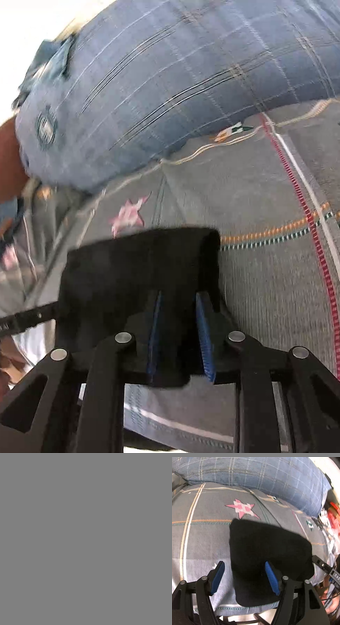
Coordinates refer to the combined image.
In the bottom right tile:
Guess how far the pink star near (243,508) is from the lens. Use centimeters.
23.0 cm
Compute the depth of pixel (257,586) in camera coordinates. Use centimeters.
11.1 cm
Which is farther away in this picture, pixel (185,536) or pixel (209,489)?
pixel (209,489)
How far away does pixel (206,480) sit from the point where this was shot? Use centimeters.
25.3 cm
